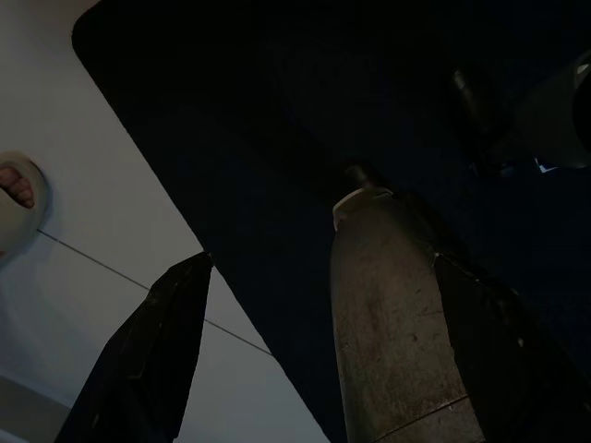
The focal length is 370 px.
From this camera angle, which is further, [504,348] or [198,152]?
[198,152]

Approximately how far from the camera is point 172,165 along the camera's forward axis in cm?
62.8

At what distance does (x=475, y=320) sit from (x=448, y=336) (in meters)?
0.023

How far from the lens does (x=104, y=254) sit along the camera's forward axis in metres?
0.644

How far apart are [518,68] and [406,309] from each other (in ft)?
1.946

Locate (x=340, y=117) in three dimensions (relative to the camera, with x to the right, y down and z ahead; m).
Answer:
(0.073, -0.168, 0.585)

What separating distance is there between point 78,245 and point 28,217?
90mm

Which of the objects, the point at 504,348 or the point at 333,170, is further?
the point at 333,170

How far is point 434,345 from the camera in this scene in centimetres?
10.6

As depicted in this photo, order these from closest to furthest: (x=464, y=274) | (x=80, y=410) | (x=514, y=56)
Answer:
1. (x=80, y=410)
2. (x=464, y=274)
3. (x=514, y=56)

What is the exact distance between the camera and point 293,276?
25.27 inches

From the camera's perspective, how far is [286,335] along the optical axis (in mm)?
662

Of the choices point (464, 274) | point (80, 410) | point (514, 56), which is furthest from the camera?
point (514, 56)

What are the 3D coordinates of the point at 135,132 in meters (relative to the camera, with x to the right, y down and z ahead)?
(-0.269, -0.156, 0.628)

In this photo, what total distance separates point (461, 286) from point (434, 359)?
2.6 cm

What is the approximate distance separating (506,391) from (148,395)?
0.069 meters

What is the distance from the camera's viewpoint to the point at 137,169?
615mm

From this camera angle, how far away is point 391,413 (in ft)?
0.343

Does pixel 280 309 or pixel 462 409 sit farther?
pixel 280 309

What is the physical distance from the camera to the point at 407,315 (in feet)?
0.385

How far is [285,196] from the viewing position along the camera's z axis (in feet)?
2.006

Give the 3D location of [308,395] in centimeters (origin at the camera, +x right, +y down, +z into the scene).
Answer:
(2.8, 31.3, 67.6)
